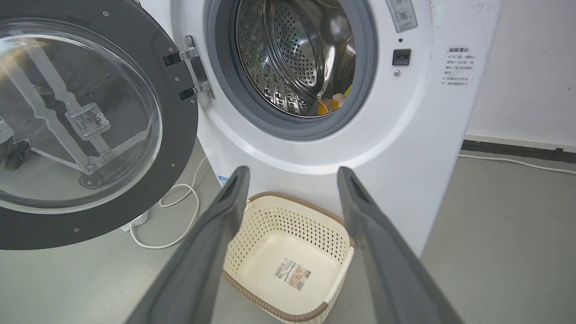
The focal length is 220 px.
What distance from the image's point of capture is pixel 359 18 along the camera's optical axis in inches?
11.81

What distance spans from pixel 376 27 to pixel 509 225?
654mm

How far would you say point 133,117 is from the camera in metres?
0.41

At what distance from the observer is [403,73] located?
0.32 meters

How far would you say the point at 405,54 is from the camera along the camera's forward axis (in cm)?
30.0

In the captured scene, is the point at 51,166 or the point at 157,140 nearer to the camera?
the point at 51,166

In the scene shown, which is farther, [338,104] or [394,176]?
[338,104]

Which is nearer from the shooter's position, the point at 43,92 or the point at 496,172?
the point at 43,92

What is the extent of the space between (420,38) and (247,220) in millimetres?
535

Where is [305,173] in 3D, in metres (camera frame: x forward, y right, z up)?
(0.516, 0.045, -0.032)

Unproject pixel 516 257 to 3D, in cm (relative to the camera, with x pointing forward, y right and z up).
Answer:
(50.0, 55.5, -23.5)

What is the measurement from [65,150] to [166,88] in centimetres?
20.2

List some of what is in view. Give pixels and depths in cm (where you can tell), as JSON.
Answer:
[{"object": "white cable", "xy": [197, 207]}, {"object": "door", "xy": [175, 112], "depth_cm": 47.4}]

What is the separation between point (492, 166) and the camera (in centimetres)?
73.6

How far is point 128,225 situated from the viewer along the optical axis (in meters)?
0.80

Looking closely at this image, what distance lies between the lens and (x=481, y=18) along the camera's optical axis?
9.02 inches

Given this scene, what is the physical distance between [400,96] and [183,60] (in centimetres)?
42.8

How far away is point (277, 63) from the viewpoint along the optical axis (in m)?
0.72
